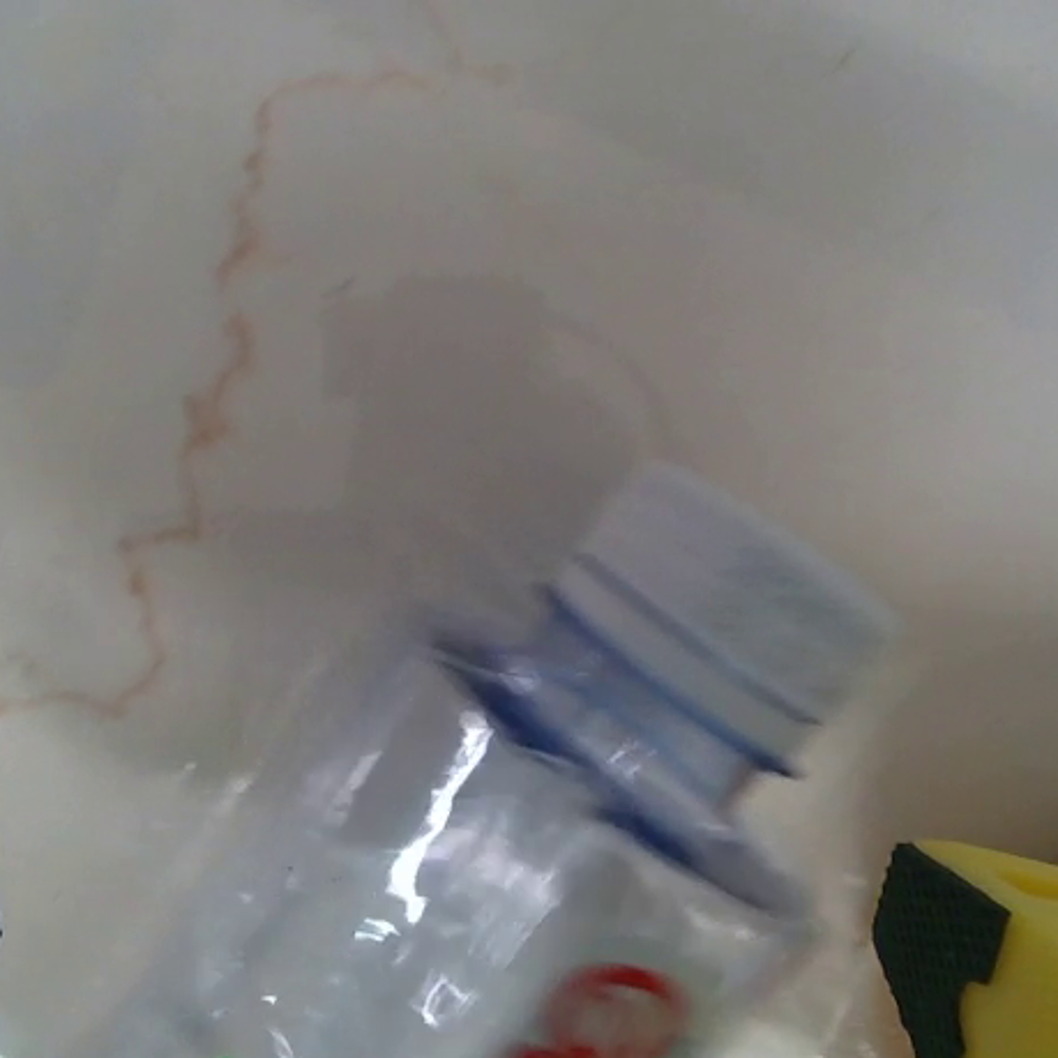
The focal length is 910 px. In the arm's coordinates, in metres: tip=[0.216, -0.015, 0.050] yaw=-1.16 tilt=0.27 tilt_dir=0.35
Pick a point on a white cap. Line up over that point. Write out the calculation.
White cap: at (731, 616)
Where the gripper would land: (424, 771)
Offset right in the image: about 0.042 m
Offset up in the image: about 0.021 m
Image right, in the arm's axes = (cos(yaw), sin(yaw)) = (cos(-1.16), sin(-1.16)) = (0.399, -0.917)
Image up, in the arm's axes = (-sin(yaw), cos(yaw)) = (0.917, 0.399)
Move = offset right * image right + offset up * image up = 0.042 * (0.399, -0.917) + 0.021 * (0.917, 0.399) = (0.036, -0.030) m
New position = tip + move = (0.216, -0.015) + (0.036, -0.030) = (0.252, -0.045) m
Distance to move = sqrt(0.036^2 + (-0.030)^2) = 0.047 m
Lined up before moving (within 0.02 m)? 0.047 >= 0.02, so no
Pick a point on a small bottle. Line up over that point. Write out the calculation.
Small bottle: at (492, 893)
Where the gripper would land: (424, 771)
Offset right in the image: about 0.009 m
Offset up in the image: about -0.015 m
Image right, in the arm's axes = (cos(yaw), sin(yaw)) = (cos(-1.16), sin(-1.16)) = (0.399, -0.917)
Image up, in the arm's axes = (-sin(yaw), cos(yaw)) = (0.917, 0.399)
Move = offset right * image right + offset up * image up = 0.009 * (0.399, -0.917) + (-0.015) * (0.917, 0.399) = (-0.010, -0.014) m
New position = tip + move = (0.216, -0.015) + (-0.010, -0.014) = (0.206, -0.029) m
Distance to move = sqrt((-0.010)^2 + (-0.014)^2) = 0.017 m
Lined up before moving (within 0.02 m)? 0.017 < 0.02, so yes
